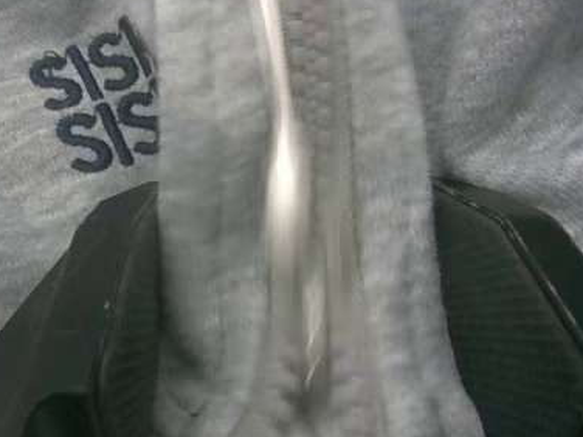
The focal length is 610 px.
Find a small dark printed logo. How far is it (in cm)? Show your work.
Location: (106, 82)
Opposite edges: (81, 48), (134, 162)
Span in pixels = sqrt((134 - 81)**2 + (162 - 48)**2) = 126 px
Physical span ~ 2.2 cm
Depth = focal length * physical span / span in pixels = 610 * 2.2 / 126 = 10.7 cm
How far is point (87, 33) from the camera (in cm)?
10.5
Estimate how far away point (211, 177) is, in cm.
8.8
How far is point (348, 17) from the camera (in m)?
0.09
